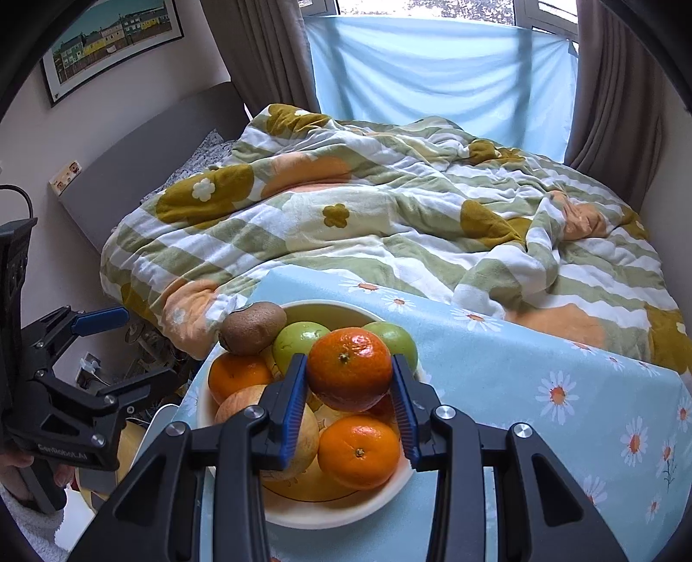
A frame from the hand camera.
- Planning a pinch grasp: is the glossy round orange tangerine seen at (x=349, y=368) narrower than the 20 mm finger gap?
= no
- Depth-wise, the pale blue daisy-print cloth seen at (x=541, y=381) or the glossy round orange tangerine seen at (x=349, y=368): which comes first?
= glossy round orange tangerine
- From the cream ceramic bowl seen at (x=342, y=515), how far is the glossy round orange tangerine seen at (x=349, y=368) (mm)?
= 134
